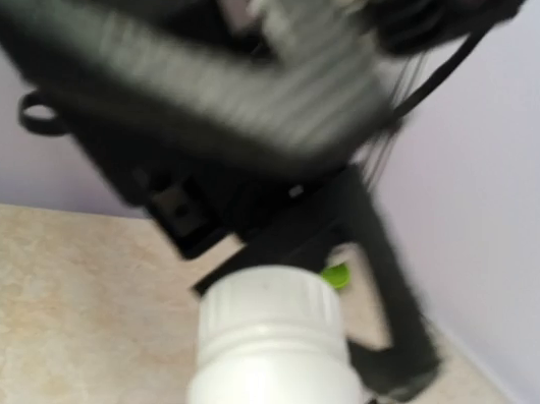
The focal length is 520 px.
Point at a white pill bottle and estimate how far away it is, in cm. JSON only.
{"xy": [272, 340], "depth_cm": 8.6}
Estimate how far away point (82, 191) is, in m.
0.740
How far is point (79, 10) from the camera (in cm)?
8.4
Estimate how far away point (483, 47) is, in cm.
77.9
